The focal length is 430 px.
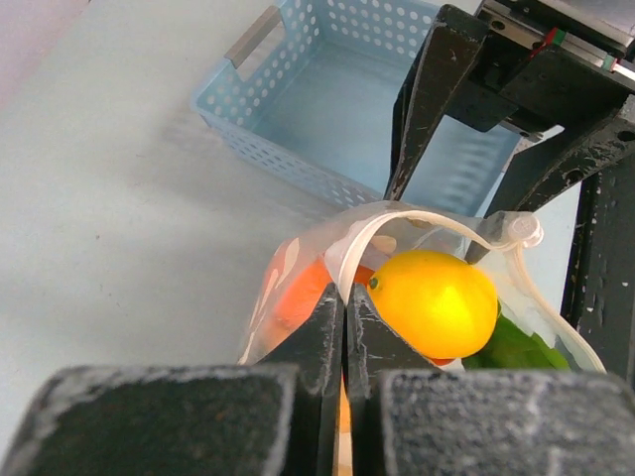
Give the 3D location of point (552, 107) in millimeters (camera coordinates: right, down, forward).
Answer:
(113, -63, 195)

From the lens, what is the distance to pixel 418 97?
0.653ft

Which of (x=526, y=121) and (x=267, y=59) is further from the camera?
(x=267, y=59)

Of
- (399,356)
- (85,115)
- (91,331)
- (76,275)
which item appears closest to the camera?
(399,356)

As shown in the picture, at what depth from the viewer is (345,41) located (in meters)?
0.51

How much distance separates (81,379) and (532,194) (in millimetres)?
220

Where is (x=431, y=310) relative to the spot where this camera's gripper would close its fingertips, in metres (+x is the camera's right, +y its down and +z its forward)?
(0.050, 0.020, 0.075)

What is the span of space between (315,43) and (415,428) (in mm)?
539

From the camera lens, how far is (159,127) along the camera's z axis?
52.0 cm

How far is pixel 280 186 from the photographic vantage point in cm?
44.9

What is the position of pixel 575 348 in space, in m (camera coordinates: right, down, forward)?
(0.137, 0.059, 0.214)

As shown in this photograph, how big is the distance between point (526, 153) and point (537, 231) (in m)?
0.06

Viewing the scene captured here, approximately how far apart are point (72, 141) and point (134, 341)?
280mm

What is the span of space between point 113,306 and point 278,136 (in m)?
0.24

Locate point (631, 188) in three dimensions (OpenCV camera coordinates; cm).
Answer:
(28.8, -4.5, 36.6)

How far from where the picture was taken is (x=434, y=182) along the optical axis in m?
0.41

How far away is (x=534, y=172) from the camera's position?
21.3cm

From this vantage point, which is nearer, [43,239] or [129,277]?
[129,277]

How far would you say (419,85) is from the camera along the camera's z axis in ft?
0.64

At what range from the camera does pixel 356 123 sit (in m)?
0.46

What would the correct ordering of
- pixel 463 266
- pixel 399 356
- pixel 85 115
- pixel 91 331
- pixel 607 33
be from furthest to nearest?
pixel 85 115, pixel 91 331, pixel 463 266, pixel 607 33, pixel 399 356

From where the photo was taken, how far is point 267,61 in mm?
462

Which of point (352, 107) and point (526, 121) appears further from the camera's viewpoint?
point (352, 107)

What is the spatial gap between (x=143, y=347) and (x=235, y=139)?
212mm

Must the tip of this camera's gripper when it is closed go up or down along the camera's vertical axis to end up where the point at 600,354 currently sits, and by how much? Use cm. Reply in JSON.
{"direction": "down", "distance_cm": 7.3}

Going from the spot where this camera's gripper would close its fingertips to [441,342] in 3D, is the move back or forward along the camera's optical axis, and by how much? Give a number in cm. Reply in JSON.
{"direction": "forward", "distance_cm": 7.9}

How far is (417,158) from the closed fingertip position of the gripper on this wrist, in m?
0.10
